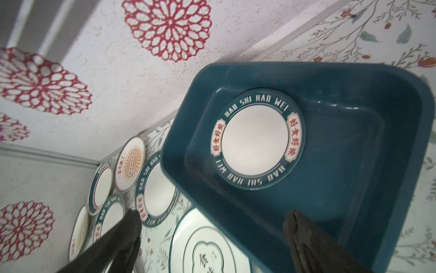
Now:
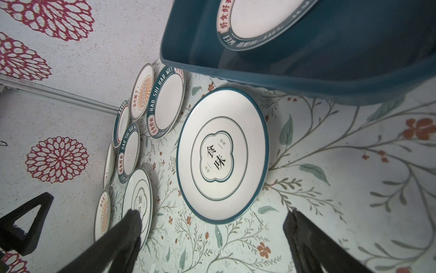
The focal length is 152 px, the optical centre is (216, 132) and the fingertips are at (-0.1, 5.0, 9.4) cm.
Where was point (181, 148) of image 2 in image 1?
[174, 249]
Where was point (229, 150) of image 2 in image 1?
[220, 266]
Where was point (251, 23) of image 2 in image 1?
[240, 159]
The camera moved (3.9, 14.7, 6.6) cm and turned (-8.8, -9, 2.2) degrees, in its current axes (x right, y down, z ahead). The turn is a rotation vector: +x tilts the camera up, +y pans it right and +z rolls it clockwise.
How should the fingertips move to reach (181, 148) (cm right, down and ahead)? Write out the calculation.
Same point in image 1: (174, 249)
Lens distortion: small, but non-square pixels can throw off triangulation
Estimated depth ≈ 28.6 cm
Right of the camera ≈ -6.6 cm
Down from the camera ≈ 2.7 cm
From the fingertips = (right, down, depth) − fingertips = (-6.6, 2.7, 28.6) − (-0.1, 5.0, 9.4) = (-6.5, -2.3, 19.2) cm
Between the fingers? no
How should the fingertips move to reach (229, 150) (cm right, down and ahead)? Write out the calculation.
Same point in image 1: (220, 266)
Lens distortion: small, but non-square pixels can throw off triangulation
Estimated depth ≈ 22.2 cm
Right of the camera ≈ 1.8 cm
Down from the camera ≈ 2.5 cm
From the fingertips = (right, down, depth) − fingertips = (1.8, 2.5, 22.2) − (-0.1, 5.0, 9.4) = (1.9, -2.5, 12.8) cm
Between the fingers? no
